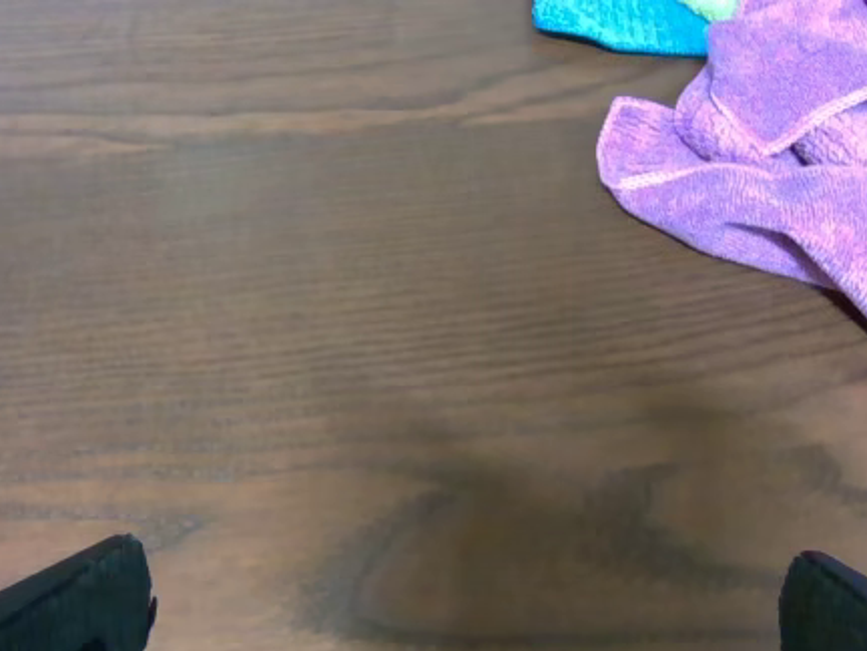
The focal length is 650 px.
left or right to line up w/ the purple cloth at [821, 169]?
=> Right!
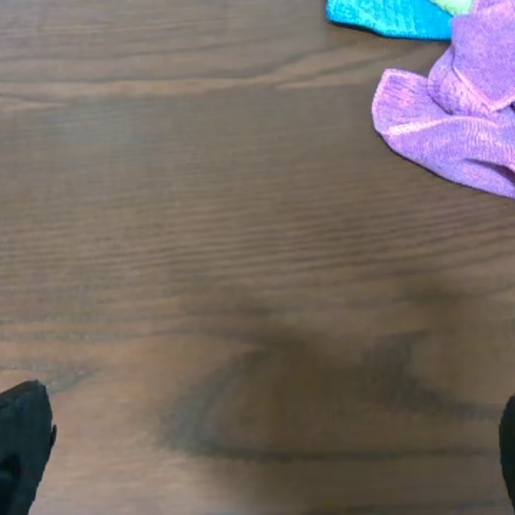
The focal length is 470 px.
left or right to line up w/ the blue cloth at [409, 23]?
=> Right!
